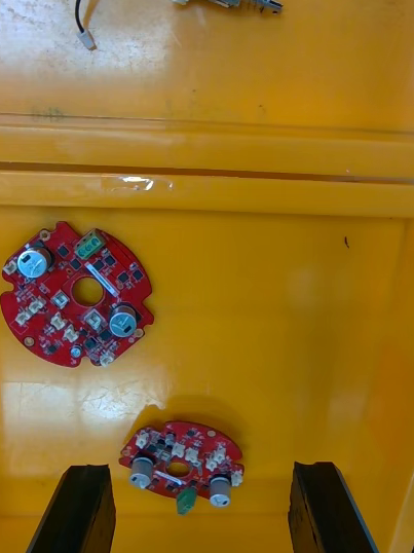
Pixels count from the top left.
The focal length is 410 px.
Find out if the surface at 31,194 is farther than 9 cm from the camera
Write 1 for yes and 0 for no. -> 1
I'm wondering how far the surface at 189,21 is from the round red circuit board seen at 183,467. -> 30.3 cm
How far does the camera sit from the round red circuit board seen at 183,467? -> 31.5 cm
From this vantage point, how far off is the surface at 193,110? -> 23.0 cm
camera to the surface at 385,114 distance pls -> 23.4 cm
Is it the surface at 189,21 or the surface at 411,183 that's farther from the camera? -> the surface at 189,21
